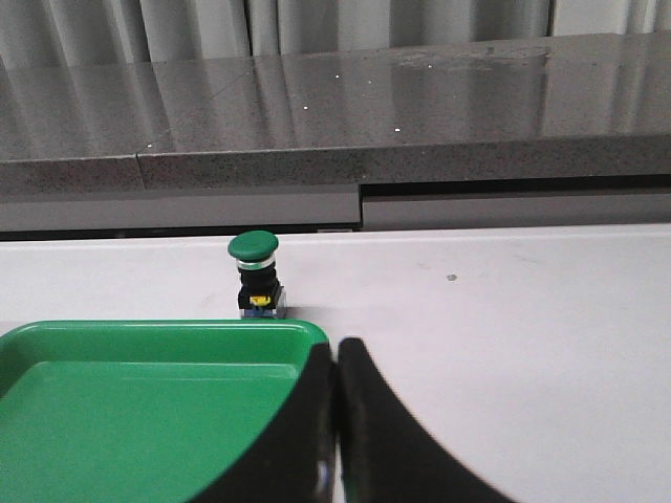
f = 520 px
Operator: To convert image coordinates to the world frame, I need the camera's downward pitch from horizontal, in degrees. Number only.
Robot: 30
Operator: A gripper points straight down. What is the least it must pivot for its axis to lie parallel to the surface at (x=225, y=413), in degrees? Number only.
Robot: 89
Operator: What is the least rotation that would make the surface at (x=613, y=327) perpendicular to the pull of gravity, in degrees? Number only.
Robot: 0
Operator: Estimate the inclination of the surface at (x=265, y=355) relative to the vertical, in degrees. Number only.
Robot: 20
